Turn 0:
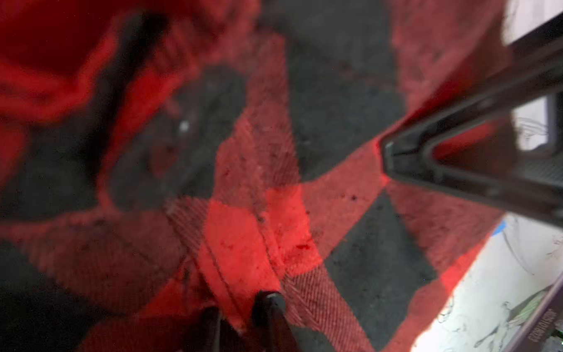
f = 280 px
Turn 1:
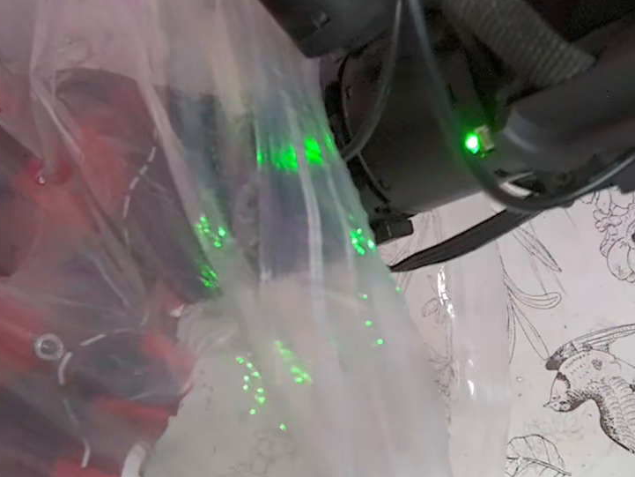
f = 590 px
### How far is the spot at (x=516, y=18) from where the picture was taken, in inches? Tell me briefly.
It's 5.0 in away.

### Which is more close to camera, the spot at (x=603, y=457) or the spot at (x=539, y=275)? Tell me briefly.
The spot at (x=603, y=457) is in front.

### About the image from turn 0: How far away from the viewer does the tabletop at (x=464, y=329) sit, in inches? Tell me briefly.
Approximately 8.6 in.

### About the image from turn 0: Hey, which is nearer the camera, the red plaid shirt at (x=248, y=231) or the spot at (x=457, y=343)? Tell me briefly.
I'd say the red plaid shirt at (x=248, y=231).

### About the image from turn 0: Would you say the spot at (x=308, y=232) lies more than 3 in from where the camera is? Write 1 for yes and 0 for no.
1

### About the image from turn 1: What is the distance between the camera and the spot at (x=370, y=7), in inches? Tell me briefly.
Somewhere near 5.8 in.

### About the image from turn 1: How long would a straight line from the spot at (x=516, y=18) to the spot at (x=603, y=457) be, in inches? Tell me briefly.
Around 12.2 in.

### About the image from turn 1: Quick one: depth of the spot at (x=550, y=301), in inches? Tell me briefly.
Around 15.7 in.

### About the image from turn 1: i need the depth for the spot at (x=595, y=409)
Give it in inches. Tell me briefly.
Approximately 14.1 in.

